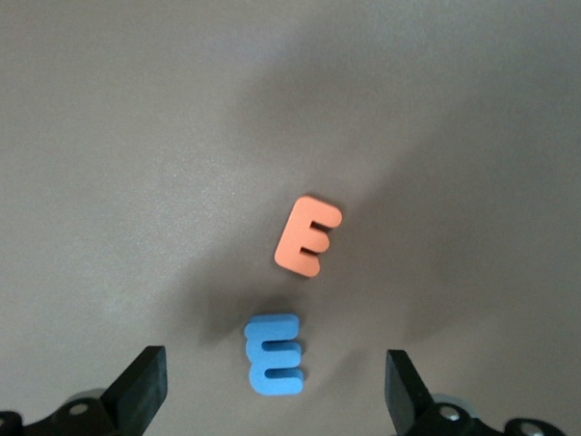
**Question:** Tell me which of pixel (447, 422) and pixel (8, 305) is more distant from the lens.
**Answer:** Pixel (8, 305)

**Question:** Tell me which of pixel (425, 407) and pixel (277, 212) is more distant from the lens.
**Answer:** Pixel (277, 212)

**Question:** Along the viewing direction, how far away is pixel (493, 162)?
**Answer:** Roughly 6.1 inches

